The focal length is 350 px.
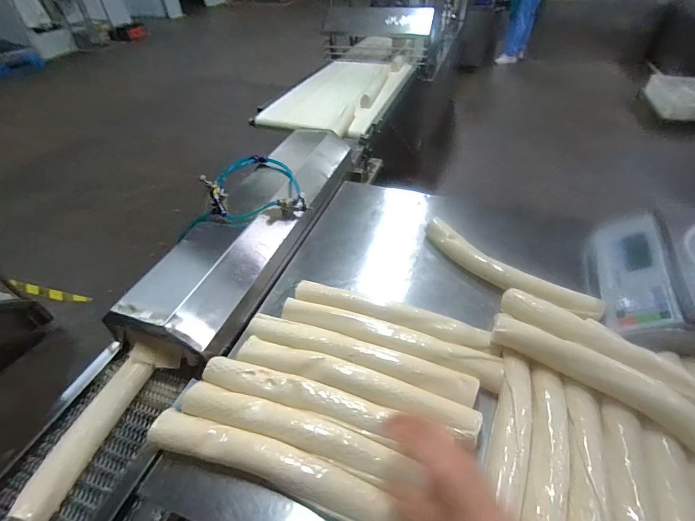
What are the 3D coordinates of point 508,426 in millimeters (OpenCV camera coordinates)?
(219, 226, 481)

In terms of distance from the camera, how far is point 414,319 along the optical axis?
24.50 inches

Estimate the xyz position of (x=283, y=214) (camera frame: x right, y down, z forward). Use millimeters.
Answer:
(-136, -98, 755)

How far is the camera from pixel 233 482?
0.472m

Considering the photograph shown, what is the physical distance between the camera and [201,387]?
0.519 meters

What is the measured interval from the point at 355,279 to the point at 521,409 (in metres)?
0.367

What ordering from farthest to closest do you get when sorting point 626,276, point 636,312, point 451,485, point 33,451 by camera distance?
point 626,276 > point 636,312 > point 33,451 > point 451,485

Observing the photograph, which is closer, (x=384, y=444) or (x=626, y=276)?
(x=384, y=444)

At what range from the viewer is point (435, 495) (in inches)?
13.51

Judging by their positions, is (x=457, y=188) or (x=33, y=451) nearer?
(x=33, y=451)

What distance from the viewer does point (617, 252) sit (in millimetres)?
670

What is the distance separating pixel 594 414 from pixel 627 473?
7.3 centimetres

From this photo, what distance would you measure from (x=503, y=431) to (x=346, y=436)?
8.41 inches

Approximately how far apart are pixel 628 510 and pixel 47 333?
2154mm

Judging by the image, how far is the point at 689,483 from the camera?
0.428 m

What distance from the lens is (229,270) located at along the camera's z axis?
63.2cm

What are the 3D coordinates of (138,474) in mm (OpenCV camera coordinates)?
(-275, 283, 466)

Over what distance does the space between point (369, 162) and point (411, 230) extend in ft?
1.456

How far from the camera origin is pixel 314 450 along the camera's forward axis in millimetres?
461

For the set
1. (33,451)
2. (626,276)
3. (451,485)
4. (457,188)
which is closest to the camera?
(451,485)

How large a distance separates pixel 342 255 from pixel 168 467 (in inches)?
18.84

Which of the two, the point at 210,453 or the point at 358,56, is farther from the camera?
the point at 358,56

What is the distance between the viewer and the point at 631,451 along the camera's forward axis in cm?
45.1
